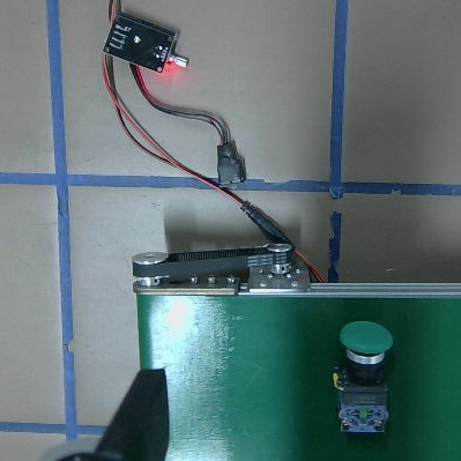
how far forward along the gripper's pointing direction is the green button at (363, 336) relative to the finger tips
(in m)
0.238
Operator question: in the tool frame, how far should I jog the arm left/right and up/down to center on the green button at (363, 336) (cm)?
4.5 to the right, 8.4 down
